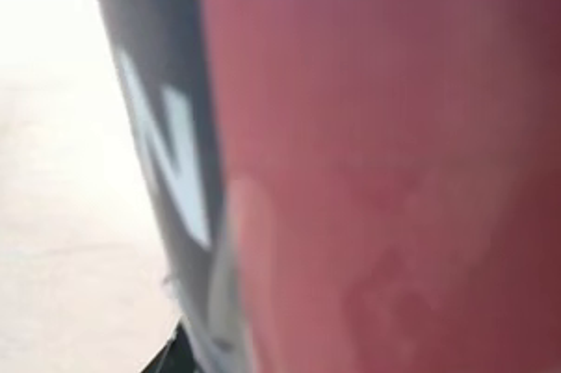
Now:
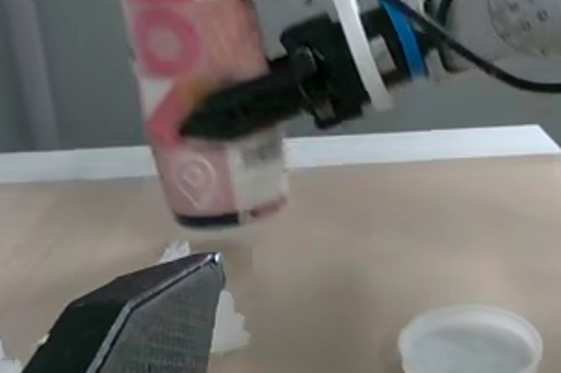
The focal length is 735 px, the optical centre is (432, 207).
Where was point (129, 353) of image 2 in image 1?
on the gripper
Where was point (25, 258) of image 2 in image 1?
out of view
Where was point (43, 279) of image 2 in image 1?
out of view
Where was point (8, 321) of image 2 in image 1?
out of view
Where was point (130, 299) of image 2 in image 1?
on the gripper
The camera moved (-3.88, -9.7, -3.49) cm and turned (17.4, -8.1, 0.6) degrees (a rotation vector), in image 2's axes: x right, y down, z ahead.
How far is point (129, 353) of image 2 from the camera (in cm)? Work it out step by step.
In image 1: it moves with the camera, so can't triangulate
Depth by eye ≈ 7.2 cm
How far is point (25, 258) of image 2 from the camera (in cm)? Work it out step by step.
In image 1: out of view, so can't triangulate
Depth by eye ≈ 45.9 cm
